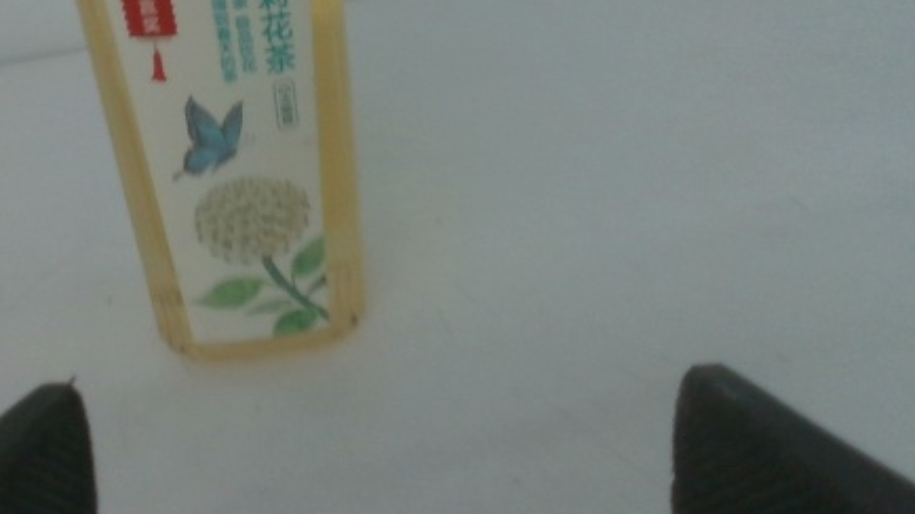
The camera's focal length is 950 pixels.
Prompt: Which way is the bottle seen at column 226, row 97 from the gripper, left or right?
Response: left

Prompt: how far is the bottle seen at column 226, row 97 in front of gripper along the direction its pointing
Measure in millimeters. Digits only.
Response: 110

